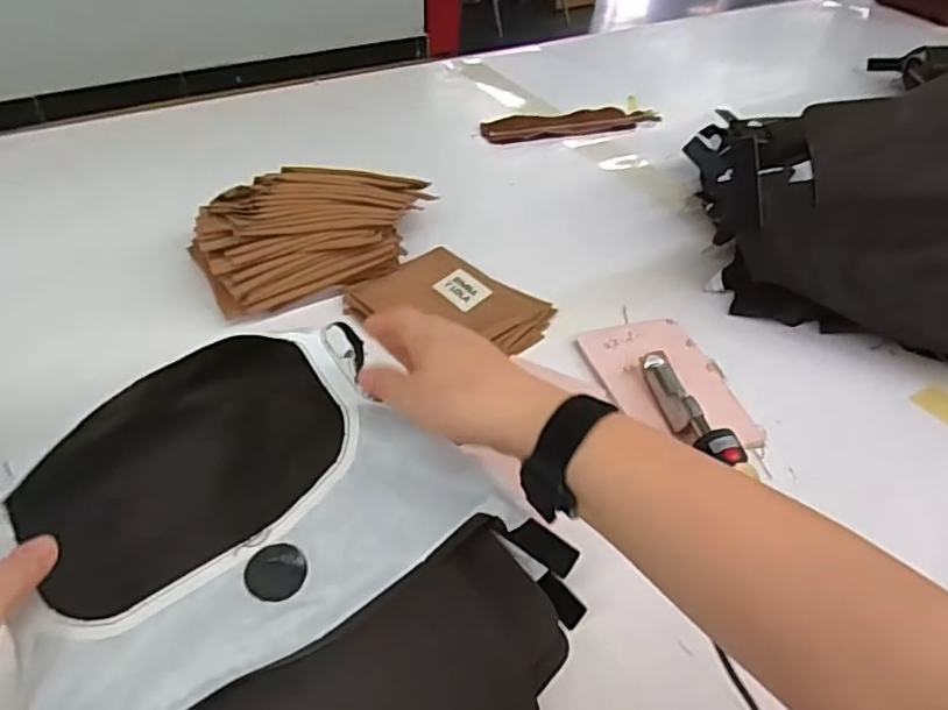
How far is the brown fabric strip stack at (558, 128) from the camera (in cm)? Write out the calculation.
Opposite edges: (479, 132), (657, 114)
Real size ≈ 29.9 cm
Size in the image = √((657 − 479)² + (132 − 114)²) = 179 px
Focal length ≈ 670 px
Distance = focal length × real size / size in the image = 670 × 29.9 / 179 = 111.9 cm
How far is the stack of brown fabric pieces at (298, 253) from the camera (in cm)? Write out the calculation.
Opposite edges: (196, 264), (430, 183)
Real size ≈ 27.6 cm
Size in the image = √((430 − 196)² + (264 − 183)²) = 248 px
Distance = focal length × real size / size in the image = 670 × 27.6 / 248 = 74.6 cm
